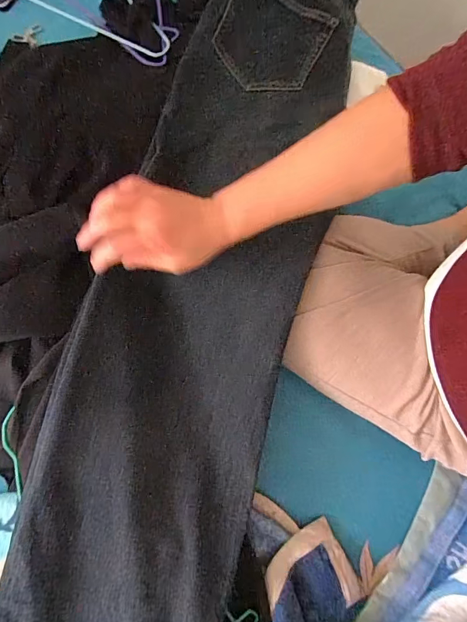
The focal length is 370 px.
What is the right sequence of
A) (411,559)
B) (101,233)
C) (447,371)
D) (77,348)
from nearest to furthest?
(101,233), (77,348), (447,371), (411,559)

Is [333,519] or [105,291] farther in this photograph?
[333,519]

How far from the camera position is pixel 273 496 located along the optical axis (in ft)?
1.581

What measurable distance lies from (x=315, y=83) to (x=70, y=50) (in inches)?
13.35

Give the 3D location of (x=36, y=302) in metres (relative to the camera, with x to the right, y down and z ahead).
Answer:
(-0.217, -0.011, 0.390)

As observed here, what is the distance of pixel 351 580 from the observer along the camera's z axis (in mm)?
463

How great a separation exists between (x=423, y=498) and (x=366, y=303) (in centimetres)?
27.7

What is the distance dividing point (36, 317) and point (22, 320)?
1.5 cm

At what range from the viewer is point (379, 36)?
1.274m

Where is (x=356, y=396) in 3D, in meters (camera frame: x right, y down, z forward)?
(0.134, 0.093, 0.442)

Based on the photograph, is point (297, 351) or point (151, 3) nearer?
point (297, 351)

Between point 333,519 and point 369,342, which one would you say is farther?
point 333,519

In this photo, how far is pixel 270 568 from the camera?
0.455 meters

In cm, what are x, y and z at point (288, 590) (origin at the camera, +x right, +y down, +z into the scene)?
(5.7, 31.1, 44.5)

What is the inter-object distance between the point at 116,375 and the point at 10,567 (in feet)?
0.703

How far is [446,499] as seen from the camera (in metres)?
0.508

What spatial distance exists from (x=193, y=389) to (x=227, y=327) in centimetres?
8.3

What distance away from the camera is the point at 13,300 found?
385 mm

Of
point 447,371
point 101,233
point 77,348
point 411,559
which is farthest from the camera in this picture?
point 411,559

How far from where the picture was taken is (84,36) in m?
0.495

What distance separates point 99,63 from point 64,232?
25.0 centimetres

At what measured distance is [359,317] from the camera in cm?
42.7

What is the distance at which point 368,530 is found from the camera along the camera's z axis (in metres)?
0.496
